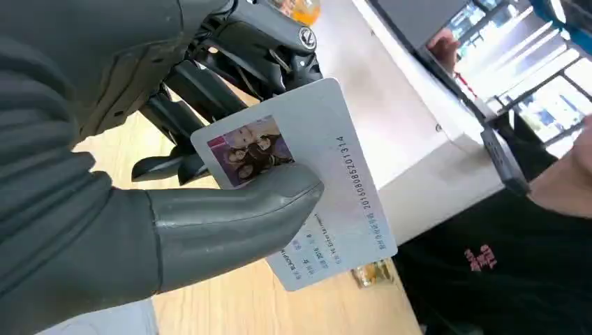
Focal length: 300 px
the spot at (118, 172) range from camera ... 310 mm
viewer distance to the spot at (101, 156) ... 307 mm
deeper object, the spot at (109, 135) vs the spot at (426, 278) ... the spot at (426, 278)
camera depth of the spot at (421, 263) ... 659 mm
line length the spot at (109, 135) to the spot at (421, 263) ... 629 mm
